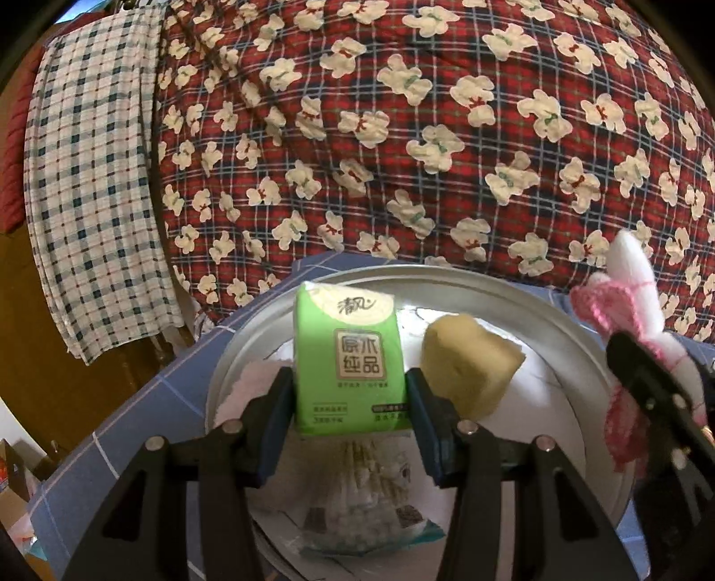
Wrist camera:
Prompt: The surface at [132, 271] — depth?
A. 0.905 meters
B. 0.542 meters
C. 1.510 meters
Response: B. 0.542 meters

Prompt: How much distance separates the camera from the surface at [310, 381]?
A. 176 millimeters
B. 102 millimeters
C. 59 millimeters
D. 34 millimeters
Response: B. 102 millimeters

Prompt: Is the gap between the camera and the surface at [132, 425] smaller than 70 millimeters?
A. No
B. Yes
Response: A. No

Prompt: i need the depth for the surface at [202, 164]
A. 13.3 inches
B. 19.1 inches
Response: B. 19.1 inches

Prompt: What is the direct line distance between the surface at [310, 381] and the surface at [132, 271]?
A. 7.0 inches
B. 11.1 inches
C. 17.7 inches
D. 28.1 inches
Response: D. 28.1 inches

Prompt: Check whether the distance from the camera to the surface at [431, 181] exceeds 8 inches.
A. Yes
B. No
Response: A. Yes

